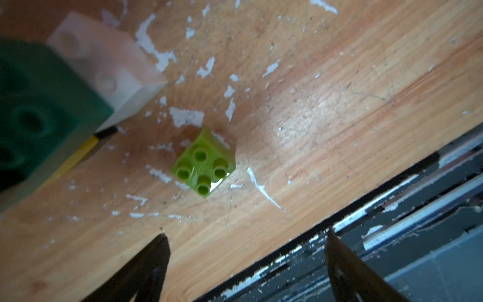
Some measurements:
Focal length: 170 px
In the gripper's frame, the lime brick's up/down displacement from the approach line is 3.2 centimeters up.
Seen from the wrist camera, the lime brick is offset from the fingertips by 2.5 centimeters to the left.
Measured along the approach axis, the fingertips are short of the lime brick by 2.7 centimeters.
